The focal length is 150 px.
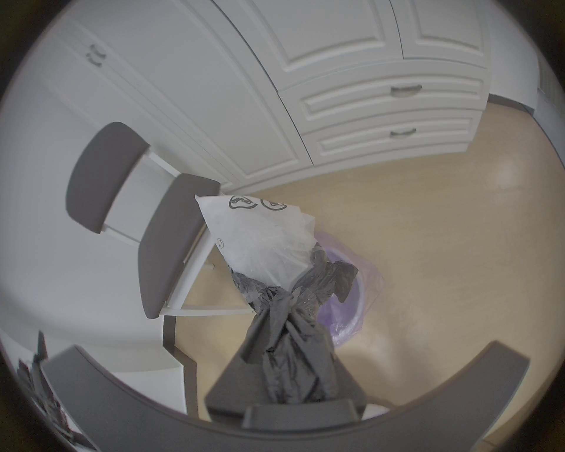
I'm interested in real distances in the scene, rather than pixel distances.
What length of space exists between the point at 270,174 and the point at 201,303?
2.759ft

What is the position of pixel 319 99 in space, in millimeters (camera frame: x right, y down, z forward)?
(118, -402, 388)

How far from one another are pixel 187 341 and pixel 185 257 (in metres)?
0.87

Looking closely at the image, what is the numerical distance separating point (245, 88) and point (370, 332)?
880 mm

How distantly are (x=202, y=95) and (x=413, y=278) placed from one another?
93.6cm

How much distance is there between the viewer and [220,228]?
111 millimetres

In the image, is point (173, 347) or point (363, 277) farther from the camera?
point (173, 347)

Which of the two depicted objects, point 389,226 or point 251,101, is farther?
point 389,226

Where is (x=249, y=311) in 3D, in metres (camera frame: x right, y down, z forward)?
(-0.143, 0.367, 0.599)

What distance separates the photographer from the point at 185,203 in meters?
0.35

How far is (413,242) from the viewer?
0.44m

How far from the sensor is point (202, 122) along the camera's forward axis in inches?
18.45

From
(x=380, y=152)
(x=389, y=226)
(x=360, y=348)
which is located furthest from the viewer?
(x=380, y=152)

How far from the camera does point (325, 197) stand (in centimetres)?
67.8

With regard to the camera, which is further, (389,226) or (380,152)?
(380,152)

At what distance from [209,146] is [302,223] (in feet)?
2.19

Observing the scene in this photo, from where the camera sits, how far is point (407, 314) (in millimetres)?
365

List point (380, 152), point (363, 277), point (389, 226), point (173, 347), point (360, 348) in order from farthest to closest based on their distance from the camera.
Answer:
1. point (173, 347)
2. point (380, 152)
3. point (389, 226)
4. point (360, 348)
5. point (363, 277)

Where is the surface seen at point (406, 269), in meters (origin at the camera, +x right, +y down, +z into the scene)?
(0.424, 0.144, 0.421)

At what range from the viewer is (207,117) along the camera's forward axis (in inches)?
17.80

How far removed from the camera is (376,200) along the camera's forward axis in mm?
559

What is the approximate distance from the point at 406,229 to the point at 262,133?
0.65 metres

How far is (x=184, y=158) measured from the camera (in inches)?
24.95
